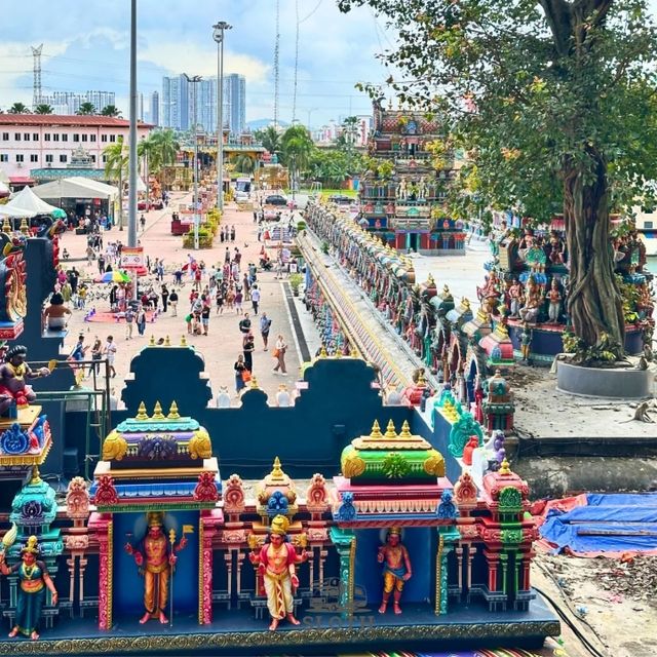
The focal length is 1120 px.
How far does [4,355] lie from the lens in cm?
1078

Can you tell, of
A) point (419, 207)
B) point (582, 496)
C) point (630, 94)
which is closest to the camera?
point (582, 496)

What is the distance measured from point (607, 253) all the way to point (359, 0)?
7.10 m

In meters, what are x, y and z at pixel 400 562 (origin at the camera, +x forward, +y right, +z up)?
(9.57, 0.62, -2.00)

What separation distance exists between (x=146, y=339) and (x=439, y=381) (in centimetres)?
1928

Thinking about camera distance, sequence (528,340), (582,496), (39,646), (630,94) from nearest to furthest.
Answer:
(39,646) < (582,496) < (630,94) < (528,340)

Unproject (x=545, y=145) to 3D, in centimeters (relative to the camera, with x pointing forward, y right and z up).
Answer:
(1988, 387, 326)

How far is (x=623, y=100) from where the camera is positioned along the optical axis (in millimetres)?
19266

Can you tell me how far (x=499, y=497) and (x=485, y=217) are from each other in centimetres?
1285

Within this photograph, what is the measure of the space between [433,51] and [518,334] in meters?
6.11

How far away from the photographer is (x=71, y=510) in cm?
926

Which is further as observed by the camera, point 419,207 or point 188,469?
point 419,207

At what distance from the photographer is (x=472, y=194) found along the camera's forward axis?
22.6m

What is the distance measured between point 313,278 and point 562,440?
995 inches

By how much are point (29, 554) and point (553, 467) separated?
9394 millimetres

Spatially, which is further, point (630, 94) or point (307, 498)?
point (630, 94)

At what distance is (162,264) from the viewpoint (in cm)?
5691

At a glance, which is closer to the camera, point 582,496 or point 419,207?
point 582,496

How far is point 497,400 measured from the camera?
53.8 feet

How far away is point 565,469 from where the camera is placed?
16391mm

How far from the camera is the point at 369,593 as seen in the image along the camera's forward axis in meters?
9.67

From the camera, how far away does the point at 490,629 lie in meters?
9.37

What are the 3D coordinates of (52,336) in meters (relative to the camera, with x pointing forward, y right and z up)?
(16.17, -4.00, -0.11)
